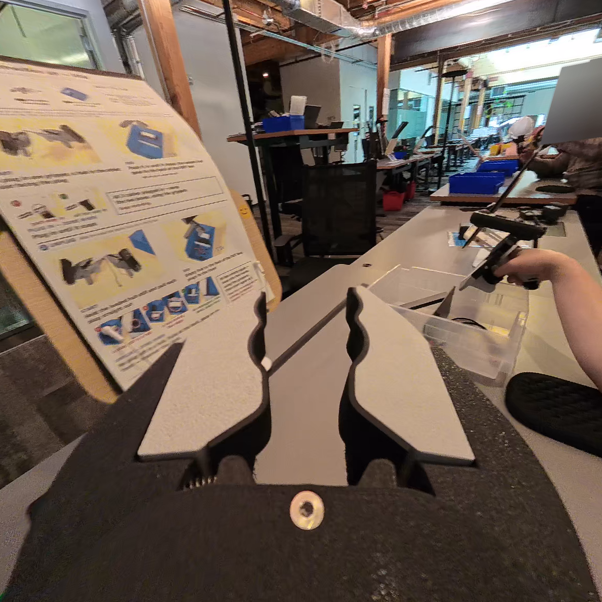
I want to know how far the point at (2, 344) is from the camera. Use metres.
approximately 2.186 metres

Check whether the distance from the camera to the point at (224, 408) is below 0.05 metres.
no

